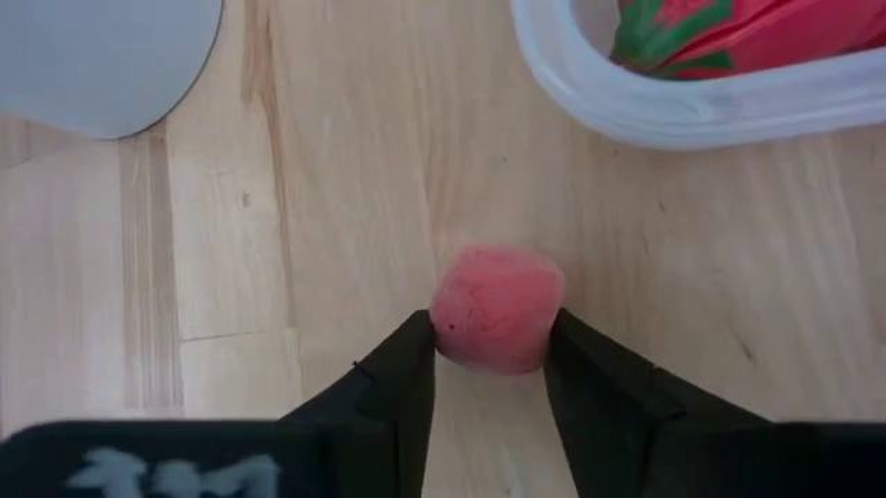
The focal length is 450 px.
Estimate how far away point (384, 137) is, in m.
0.13
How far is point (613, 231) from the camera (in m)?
0.11
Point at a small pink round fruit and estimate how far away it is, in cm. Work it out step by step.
Location: (496, 303)
Opposite edges: (476, 369), (514, 249)
Size in the image = sqrt((514 - 476)^2 + (369 - 249)^2) = 126 px
True size: about 2.7 cm
Distance = focal length * true size / size in the image = 450 * 2.7 / 126 = 9.6 cm
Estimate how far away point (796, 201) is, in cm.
9.6
